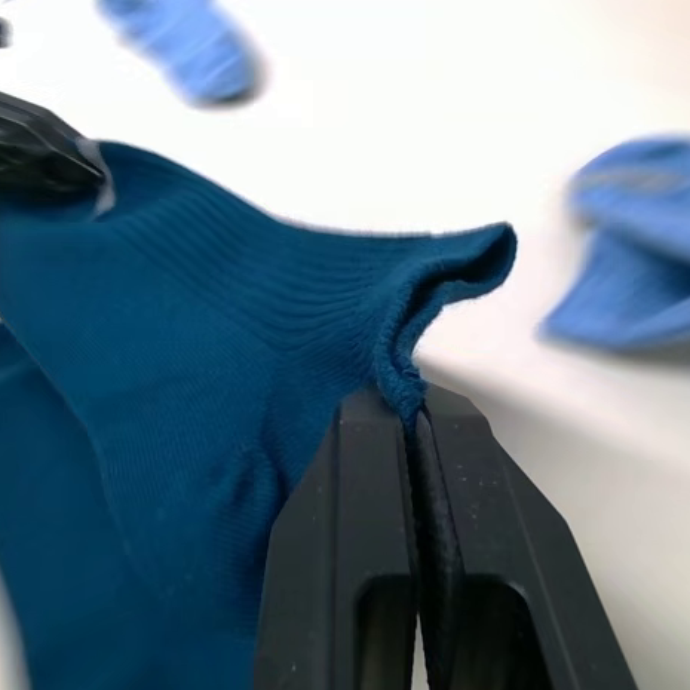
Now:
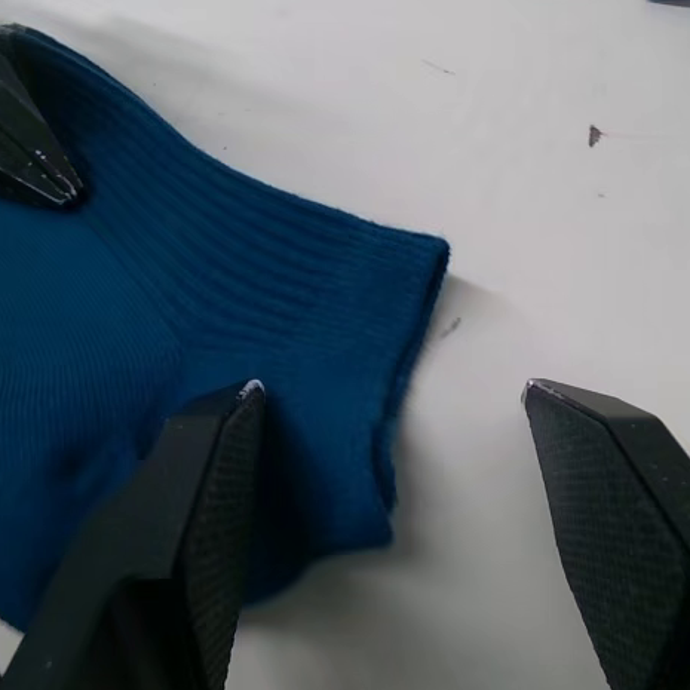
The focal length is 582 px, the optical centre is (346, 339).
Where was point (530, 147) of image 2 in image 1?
hidden
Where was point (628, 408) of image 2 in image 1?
on the gripper
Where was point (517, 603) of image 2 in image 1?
out of view
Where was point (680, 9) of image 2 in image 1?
[584, 341]
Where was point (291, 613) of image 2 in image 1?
out of view
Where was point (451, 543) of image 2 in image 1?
out of view
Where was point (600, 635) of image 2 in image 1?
on the gripper
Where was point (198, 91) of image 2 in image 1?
hidden
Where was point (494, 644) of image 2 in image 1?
out of view
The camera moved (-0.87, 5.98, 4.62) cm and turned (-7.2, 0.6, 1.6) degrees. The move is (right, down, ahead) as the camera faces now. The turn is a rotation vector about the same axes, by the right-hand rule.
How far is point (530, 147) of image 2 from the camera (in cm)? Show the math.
In image 1: hidden, so can't triangulate
Estimated depth ~ 13.3 cm
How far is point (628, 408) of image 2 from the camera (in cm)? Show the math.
In image 1: it moves with the camera, so can't triangulate
Estimated depth ~ 8.3 cm
